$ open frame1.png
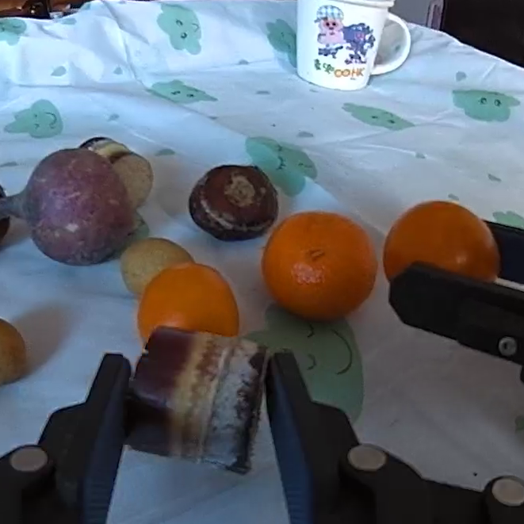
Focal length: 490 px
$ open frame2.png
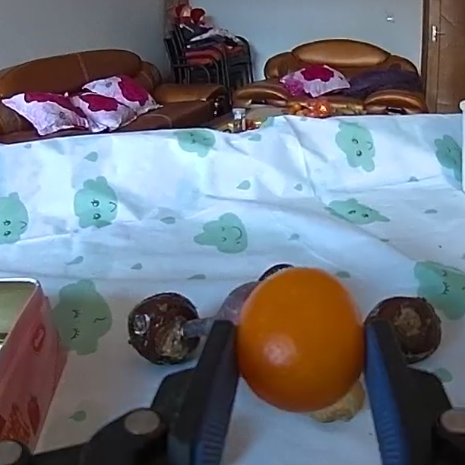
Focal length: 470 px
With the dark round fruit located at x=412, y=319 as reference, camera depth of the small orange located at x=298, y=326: closer.
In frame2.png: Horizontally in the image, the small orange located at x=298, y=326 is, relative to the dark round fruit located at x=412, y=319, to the left.
